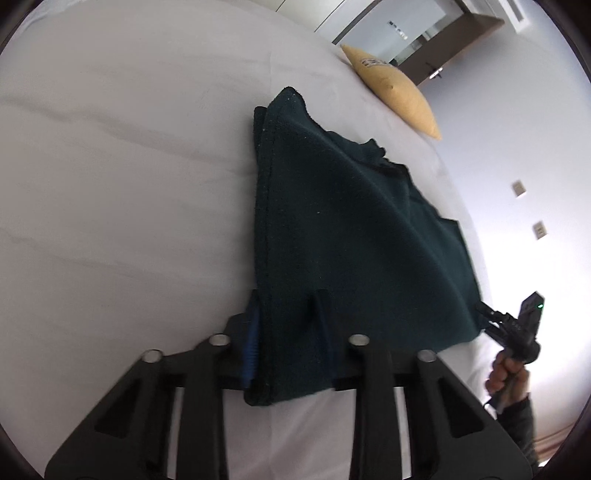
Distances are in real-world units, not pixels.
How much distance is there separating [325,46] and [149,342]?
3.006ft

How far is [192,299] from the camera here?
0.362 feet

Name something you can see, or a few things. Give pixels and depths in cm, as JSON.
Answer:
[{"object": "dark green cloth", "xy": [344, 236], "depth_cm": 16.6}]

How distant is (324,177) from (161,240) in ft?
0.42

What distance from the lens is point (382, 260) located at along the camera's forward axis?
173 mm

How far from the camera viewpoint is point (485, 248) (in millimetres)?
1253

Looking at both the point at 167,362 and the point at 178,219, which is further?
the point at 178,219

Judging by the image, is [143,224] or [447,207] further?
[447,207]

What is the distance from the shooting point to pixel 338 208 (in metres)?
0.17

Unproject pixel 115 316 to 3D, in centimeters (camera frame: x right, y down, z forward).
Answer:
(-8.4, 3.7, 8.2)

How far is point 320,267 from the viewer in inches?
5.61

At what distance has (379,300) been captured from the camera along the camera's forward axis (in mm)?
160

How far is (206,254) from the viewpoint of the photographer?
0.12 metres

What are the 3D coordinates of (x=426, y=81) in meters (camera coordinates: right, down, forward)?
(1.360, -1.569, 1.550)

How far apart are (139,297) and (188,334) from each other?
0.103 ft

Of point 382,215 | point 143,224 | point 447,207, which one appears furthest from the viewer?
point 447,207

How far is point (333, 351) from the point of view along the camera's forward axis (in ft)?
0.24

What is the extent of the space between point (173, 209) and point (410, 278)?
190 mm
